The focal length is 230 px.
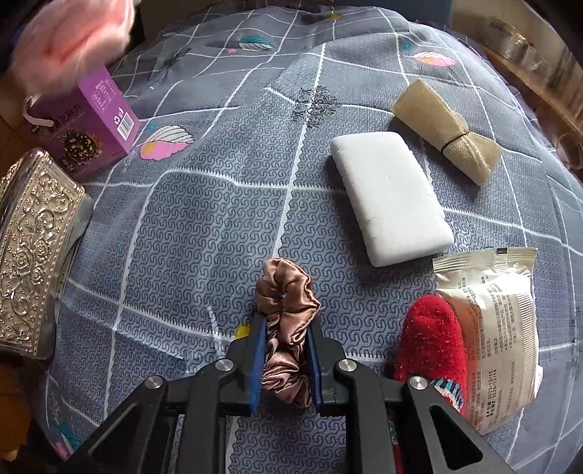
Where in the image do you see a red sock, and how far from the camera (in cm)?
[434, 336], 8.7 cm

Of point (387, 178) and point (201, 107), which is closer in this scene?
point (387, 178)

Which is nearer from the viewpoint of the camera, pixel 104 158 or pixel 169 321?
pixel 169 321

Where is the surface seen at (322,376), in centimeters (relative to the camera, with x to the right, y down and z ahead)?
(1.1, 4.8, 7.0)

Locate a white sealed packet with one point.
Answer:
[495, 336]

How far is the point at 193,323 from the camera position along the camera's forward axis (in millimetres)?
123

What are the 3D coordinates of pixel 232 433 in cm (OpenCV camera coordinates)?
(-3.3, 10.8, 9.3)

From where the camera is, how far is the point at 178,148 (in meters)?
0.193

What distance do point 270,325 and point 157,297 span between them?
0.084 metres

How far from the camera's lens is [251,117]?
0.189 metres

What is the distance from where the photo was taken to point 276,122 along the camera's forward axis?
0.190 meters

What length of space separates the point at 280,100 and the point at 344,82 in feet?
0.273

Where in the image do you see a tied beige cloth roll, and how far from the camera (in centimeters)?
(446, 127), 15.2 centimeters

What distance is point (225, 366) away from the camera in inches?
2.78

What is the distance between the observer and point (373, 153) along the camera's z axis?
5.83 inches

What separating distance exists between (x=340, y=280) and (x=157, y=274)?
0.120 m

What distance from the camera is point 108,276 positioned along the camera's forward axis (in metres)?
0.139

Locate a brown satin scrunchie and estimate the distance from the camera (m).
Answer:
[287,298], 0.103 m

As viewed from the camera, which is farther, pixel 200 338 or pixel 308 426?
pixel 200 338

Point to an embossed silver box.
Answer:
(29, 255)

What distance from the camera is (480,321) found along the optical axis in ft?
0.270

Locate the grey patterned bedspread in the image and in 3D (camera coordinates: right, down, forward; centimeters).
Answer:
(196, 230), at (-6.4, -0.6, 15.0)

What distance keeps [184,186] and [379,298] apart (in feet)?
0.503
